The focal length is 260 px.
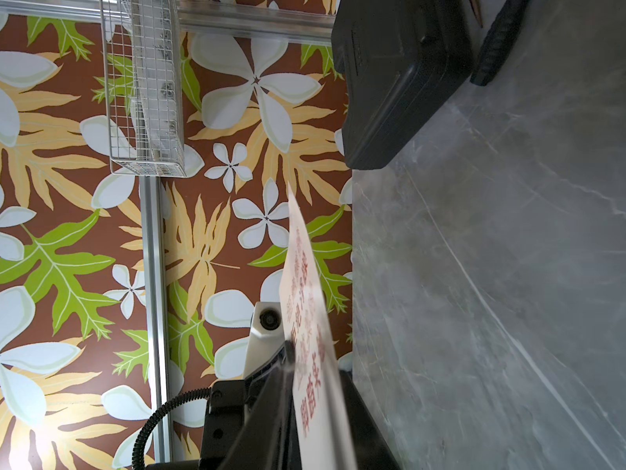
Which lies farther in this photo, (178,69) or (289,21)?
(289,21)

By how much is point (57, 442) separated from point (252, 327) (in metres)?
0.613

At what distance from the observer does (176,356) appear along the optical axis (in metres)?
0.554

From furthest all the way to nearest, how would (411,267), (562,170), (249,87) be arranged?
(249,87), (411,267), (562,170)

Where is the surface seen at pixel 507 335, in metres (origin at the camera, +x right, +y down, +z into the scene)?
(0.157, 0.076, 0.219)

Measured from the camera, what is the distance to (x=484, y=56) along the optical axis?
212 millimetres

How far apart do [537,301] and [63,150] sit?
0.724 metres

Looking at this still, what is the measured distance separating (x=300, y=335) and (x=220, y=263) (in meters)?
0.470

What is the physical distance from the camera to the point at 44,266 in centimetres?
48.9

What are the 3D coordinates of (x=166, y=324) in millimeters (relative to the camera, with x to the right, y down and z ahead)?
(-303, 172, 535)

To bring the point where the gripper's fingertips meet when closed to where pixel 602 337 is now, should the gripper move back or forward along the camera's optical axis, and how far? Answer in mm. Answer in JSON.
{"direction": "forward", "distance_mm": 63}

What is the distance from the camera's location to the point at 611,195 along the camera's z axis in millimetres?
153

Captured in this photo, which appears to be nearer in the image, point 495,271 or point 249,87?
point 495,271

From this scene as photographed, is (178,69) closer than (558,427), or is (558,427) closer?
(558,427)

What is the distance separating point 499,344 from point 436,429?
153mm

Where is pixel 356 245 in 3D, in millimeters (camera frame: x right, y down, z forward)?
(88, 19, 540)

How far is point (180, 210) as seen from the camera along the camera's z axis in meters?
0.537

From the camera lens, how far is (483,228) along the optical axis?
0.238m

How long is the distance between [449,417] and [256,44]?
0.668 m

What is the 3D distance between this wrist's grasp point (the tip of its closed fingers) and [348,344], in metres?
0.585

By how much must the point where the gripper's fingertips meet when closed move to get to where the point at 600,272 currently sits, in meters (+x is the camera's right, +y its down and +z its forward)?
(0.170, -0.030, 0.064)

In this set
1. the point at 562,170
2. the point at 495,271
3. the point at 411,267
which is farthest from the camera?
the point at 411,267

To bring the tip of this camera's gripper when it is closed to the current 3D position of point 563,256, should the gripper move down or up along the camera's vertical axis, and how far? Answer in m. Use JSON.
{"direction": "up", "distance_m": 0.037}

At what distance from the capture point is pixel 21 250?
480 mm

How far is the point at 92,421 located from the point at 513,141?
0.808 meters

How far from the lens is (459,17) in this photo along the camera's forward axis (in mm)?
238

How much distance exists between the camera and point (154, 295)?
0.514 meters
